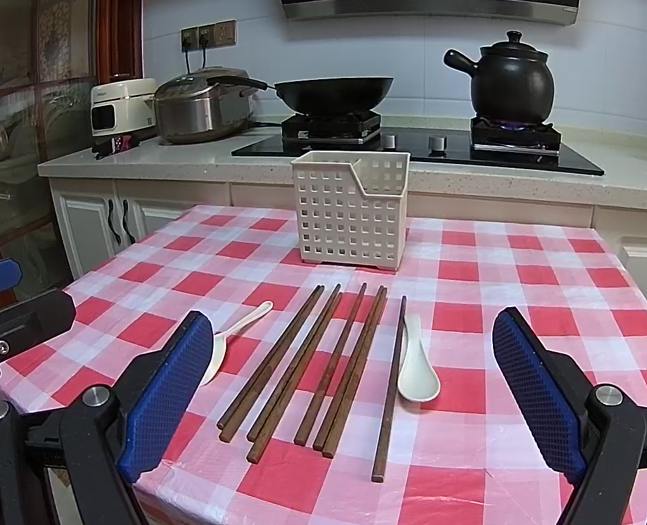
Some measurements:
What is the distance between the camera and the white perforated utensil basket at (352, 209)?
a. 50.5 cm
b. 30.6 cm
a
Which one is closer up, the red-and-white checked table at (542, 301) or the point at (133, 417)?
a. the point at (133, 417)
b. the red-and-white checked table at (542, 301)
a
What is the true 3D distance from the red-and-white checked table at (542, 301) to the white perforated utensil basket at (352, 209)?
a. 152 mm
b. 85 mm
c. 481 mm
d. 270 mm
d
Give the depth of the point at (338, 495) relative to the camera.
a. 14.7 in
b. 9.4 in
b
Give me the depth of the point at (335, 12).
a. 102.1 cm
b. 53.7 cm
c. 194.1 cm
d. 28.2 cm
a
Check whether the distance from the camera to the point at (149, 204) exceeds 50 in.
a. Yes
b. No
b
